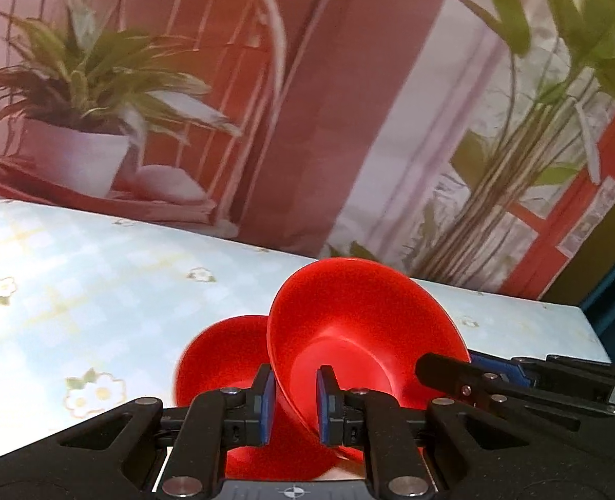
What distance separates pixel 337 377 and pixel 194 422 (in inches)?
5.57

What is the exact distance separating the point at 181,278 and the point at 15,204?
0.23m

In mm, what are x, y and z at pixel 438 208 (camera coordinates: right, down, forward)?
(168, -56, 475)

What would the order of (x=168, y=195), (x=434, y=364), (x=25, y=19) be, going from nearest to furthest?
(x=434, y=364), (x=25, y=19), (x=168, y=195)

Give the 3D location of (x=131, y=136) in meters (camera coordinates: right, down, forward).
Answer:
(-0.194, -0.130, 0.385)

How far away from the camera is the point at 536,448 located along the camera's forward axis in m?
0.06

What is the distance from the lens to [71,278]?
0.963ft

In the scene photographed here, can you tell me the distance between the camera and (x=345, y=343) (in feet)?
0.75

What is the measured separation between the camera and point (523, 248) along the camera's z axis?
511 millimetres

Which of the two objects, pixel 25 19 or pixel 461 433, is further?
pixel 25 19

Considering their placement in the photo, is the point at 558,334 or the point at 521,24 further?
the point at 558,334

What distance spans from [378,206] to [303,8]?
10.04 inches

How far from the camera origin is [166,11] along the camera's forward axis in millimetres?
302

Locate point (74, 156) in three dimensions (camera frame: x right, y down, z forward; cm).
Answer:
(-27.4, -11.7, 38.8)

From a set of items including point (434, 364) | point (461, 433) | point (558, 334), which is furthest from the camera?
point (558, 334)

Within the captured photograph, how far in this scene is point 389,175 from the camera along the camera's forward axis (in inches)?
17.61

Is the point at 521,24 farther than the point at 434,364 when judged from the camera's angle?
Yes

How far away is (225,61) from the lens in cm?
34.5

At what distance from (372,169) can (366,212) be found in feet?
0.20

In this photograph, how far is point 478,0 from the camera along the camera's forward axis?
0.992ft

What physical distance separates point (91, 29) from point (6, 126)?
17.3 centimetres

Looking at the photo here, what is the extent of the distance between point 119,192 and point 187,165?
9.4 centimetres

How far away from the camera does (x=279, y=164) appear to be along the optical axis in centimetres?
43.5
